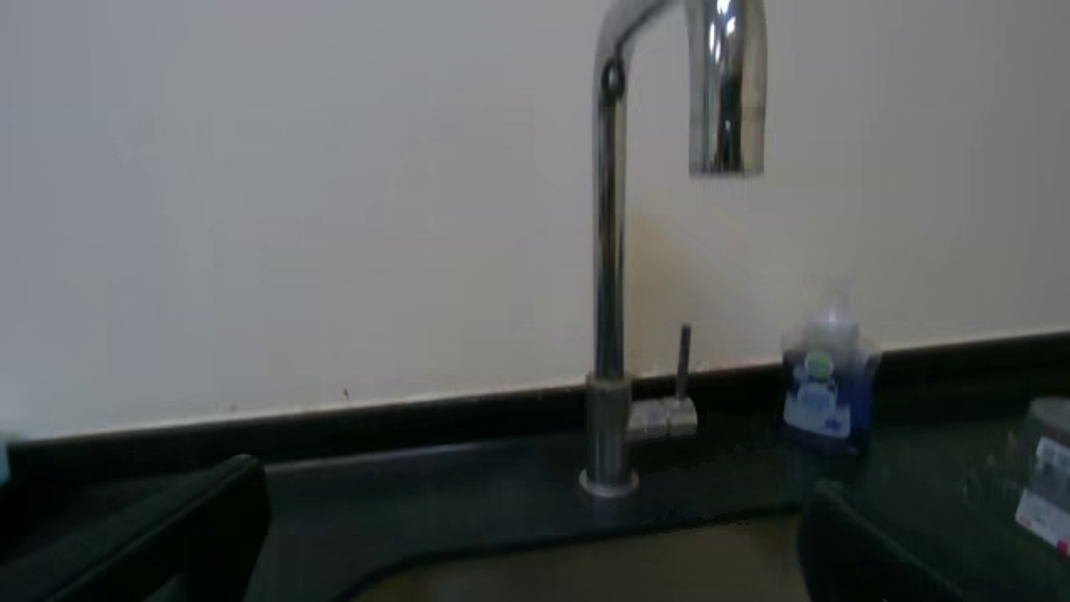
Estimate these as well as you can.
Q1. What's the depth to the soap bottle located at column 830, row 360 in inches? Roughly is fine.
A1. About 18 inches

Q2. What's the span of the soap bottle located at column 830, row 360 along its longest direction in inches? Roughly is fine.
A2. About 5 inches

